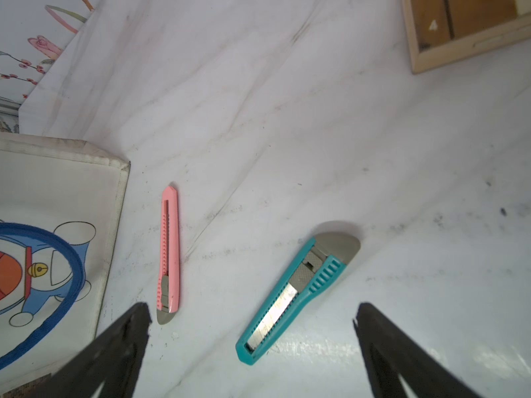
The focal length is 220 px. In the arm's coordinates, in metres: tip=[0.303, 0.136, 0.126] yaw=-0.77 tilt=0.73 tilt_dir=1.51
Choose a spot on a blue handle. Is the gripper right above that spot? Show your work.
Blue handle: pixel (333, 267)
Spot straight below the gripper: (314, 265)
Offset right in the picture ≈ 0.013 m
Offset up in the picture ≈ -0.001 m
Picture right, in the arm's axes = (cos(yaw), sin(yaw)) = (cos(-0.77), sin(-0.77)) = (0.718, -0.696)
Picture up, in the arm's axes = (-sin(yaw), cos(yaw)) = (0.696, 0.718)
Move = offset right · picture right + offset up · picture up = 0.013 · (0.718, -0.696) + (-0.001) · (0.696, 0.718) = (0.009, -0.010) m
Goal = tip + move = (0.303, 0.136) + (0.009, -0.010) = (0.312, 0.126) m
Length of the move = √(0.009² + (-0.010)²) = 0.013 m
Lined up (within 0.02 m)? 0.013 < 0.02, so yes
